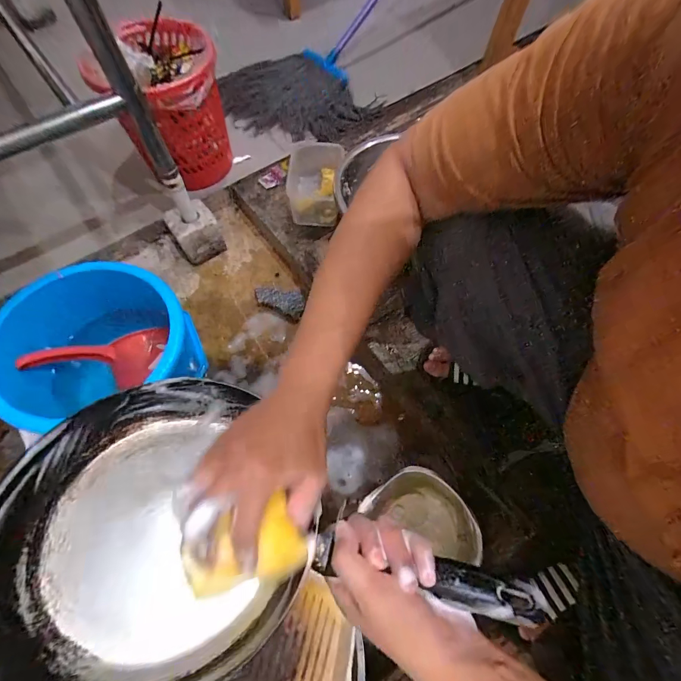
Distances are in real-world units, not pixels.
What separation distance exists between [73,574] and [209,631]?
0.384ft

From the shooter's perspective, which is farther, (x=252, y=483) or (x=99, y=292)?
(x=99, y=292)

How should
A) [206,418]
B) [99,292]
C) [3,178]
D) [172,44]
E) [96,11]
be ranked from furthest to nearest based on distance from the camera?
[172,44] → [3,178] → [99,292] → [96,11] → [206,418]

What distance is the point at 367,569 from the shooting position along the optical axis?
26.5 cm

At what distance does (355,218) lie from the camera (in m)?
0.316

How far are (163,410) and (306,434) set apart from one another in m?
0.185

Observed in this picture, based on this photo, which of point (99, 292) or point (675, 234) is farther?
point (99, 292)

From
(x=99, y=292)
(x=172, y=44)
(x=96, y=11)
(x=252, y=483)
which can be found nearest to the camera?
(x=252, y=483)

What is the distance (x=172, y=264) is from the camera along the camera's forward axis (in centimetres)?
86.9

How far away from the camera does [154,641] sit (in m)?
0.254

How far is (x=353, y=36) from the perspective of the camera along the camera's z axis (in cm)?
108.7

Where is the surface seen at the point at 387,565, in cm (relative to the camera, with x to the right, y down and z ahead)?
(3.7, 17.8, 27.0)

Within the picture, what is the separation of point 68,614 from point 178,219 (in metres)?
0.760

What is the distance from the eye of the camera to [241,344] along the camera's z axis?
791mm

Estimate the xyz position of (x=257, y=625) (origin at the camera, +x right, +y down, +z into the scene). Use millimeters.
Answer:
(-64, 218, 261)

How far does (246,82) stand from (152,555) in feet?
4.131

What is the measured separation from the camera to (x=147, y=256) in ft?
2.856

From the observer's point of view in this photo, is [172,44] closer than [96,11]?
No

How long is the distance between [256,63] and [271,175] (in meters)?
0.496

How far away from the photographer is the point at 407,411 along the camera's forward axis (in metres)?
0.700

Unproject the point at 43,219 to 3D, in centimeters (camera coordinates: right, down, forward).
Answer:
(-72.0, -29.3, 82.6)

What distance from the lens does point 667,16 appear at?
0.214 metres

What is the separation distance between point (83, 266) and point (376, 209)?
524 mm
